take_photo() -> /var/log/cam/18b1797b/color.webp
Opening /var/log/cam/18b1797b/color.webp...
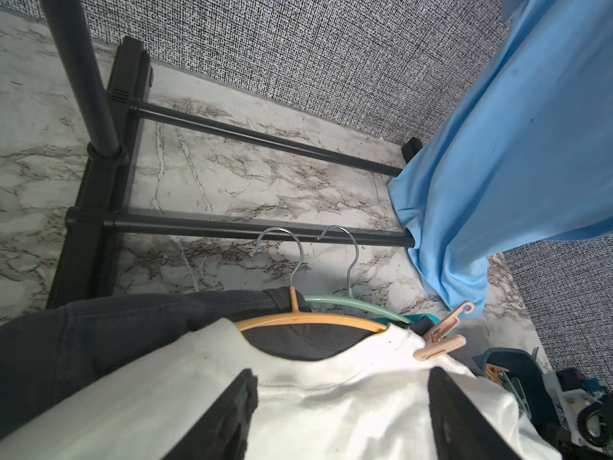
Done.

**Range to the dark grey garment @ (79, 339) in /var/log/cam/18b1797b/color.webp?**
6.2 inches

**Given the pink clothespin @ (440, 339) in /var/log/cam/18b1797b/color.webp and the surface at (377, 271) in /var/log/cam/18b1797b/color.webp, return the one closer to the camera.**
the pink clothespin @ (440, 339) in /var/log/cam/18b1797b/color.webp

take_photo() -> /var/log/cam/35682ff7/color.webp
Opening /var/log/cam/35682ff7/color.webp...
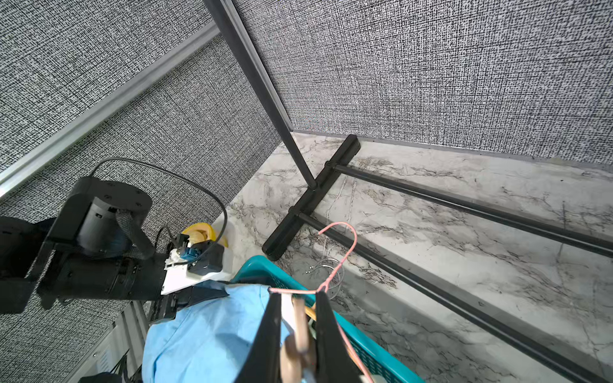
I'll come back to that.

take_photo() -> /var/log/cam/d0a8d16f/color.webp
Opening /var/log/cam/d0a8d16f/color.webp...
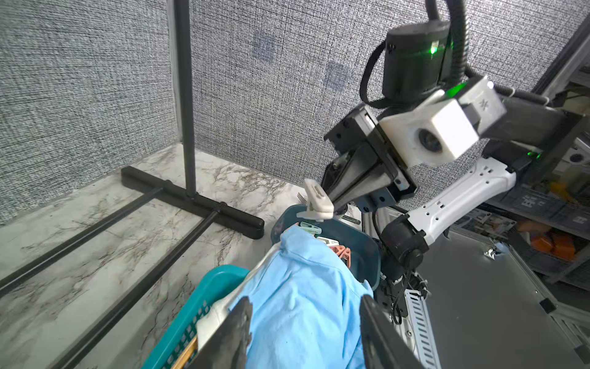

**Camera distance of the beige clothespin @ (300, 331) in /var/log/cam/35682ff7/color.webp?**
3.3 inches

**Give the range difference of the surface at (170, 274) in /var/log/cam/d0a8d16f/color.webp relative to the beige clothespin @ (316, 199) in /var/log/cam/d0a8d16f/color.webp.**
9.1 inches

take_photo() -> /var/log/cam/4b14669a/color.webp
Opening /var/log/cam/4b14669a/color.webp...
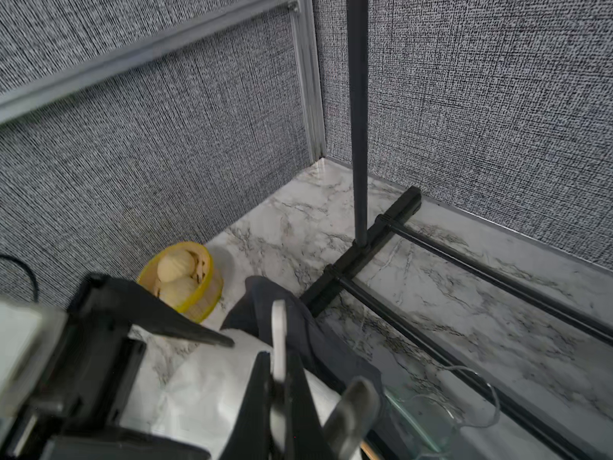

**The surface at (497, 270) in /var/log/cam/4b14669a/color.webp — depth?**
19.8 inches

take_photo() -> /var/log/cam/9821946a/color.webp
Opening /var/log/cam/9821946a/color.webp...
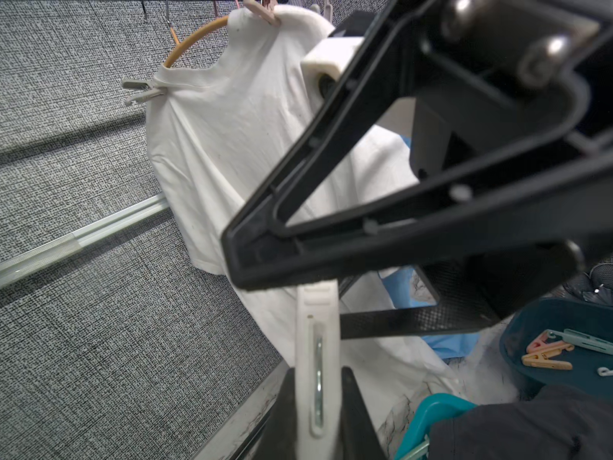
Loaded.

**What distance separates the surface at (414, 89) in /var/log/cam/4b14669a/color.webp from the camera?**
21.7 inches

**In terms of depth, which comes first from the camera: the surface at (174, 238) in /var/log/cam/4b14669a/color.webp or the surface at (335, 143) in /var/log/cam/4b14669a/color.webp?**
the surface at (174, 238) in /var/log/cam/4b14669a/color.webp

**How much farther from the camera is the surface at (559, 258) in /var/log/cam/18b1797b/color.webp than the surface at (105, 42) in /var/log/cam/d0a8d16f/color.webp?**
2.9 inches

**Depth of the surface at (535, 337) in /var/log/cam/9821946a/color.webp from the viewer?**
16.8 inches

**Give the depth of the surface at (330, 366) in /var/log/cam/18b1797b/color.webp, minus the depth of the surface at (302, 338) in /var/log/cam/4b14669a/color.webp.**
-4.2 inches

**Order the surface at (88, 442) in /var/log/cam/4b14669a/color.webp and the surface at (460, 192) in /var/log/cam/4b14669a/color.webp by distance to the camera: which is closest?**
the surface at (88, 442) in /var/log/cam/4b14669a/color.webp

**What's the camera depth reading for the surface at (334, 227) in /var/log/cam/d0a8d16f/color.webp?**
20.8 inches

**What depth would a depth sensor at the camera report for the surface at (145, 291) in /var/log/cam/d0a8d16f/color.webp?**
13.3 inches

